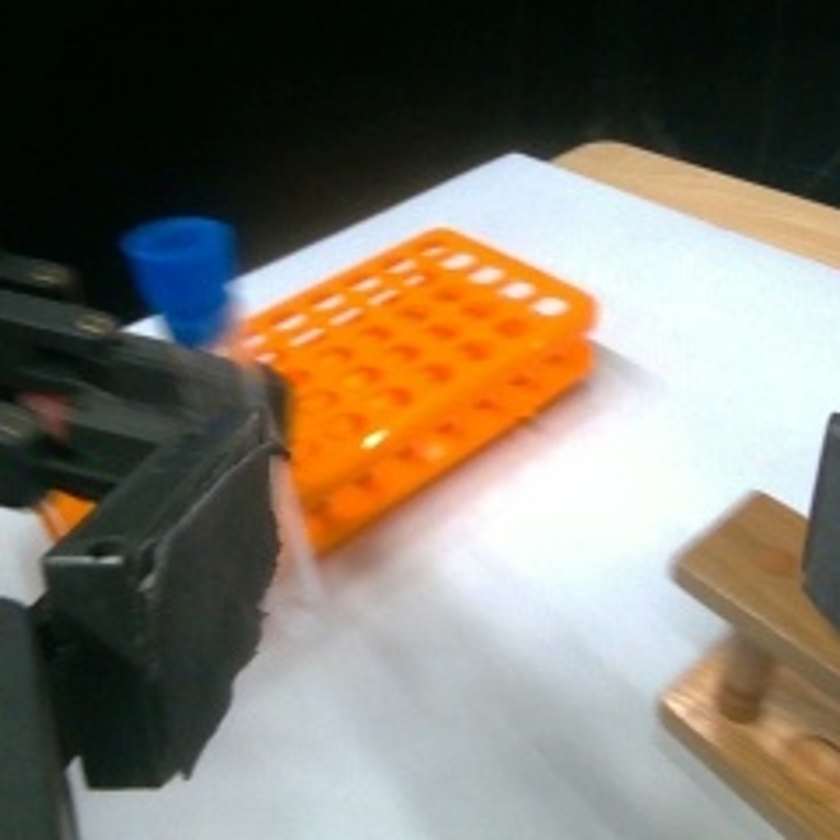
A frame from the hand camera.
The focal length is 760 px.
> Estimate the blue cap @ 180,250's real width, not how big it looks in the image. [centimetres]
1.6 cm
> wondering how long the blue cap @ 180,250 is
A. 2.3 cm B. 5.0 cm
A
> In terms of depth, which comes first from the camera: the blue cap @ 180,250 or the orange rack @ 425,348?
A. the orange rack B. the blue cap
B
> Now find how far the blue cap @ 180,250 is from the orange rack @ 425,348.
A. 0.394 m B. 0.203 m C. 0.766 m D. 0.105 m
B
